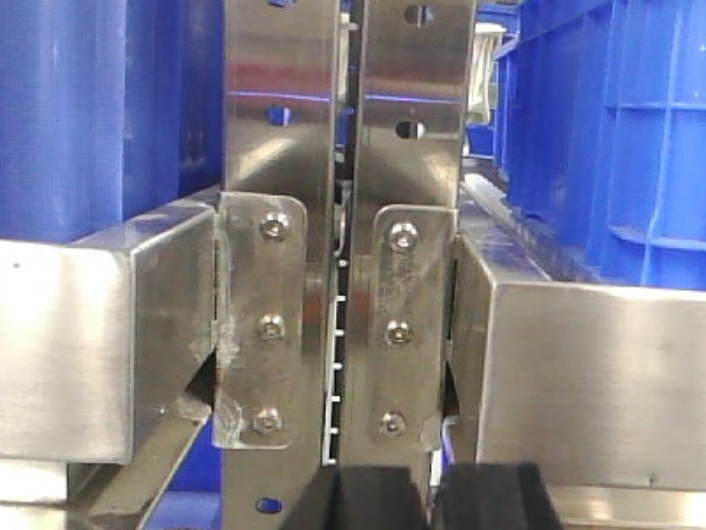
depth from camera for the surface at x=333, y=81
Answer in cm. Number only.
35.8
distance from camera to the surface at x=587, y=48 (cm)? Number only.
43.8
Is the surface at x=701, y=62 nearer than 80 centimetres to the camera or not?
Yes
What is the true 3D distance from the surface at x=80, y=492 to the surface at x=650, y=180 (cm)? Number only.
23.8
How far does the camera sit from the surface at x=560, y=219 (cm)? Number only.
49.2
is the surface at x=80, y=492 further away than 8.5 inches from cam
Yes
